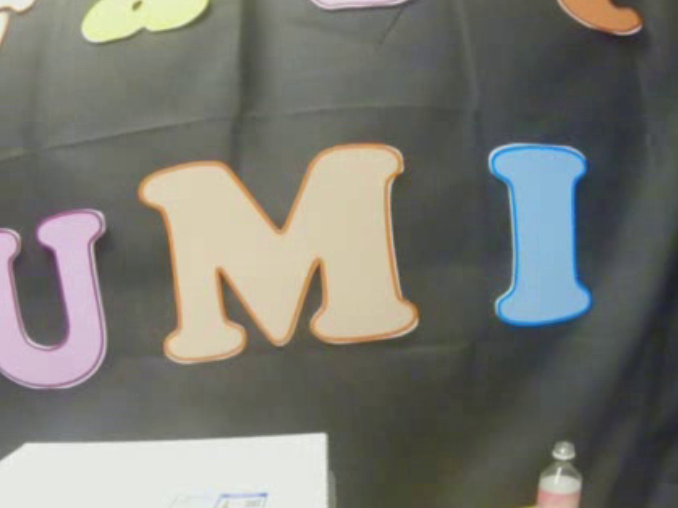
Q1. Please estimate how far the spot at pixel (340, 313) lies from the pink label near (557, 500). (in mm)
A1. Close to 412 millimetres.

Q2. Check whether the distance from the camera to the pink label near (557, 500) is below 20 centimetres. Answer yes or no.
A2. No.

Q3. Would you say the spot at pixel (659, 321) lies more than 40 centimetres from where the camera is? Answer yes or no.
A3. Yes.

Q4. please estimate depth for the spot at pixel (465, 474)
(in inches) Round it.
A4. That's 28 inches.

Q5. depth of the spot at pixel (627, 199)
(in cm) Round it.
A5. About 73 centimetres.

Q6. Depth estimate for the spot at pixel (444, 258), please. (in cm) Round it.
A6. 71 centimetres from the camera.

